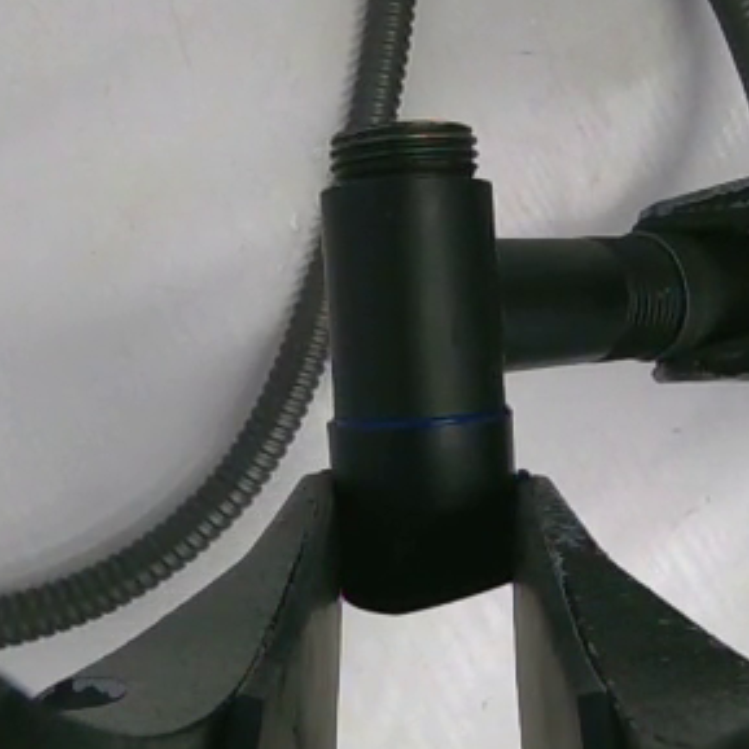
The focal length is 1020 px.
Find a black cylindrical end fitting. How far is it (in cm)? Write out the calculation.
Position in the image: (421, 431)
Endpoints: (397, 125), (433, 604)
Span in the image = √((433 − 397)² + (604 − 125)²) = 480 px
True span ≈ 6.1 cm
Distance from the camera = focal length × true span ÷ span in the image = 1020 × 6.1 ÷ 480 = 13.0 cm
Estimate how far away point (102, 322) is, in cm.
26.6
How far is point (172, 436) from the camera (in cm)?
27.0
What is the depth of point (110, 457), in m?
0.267
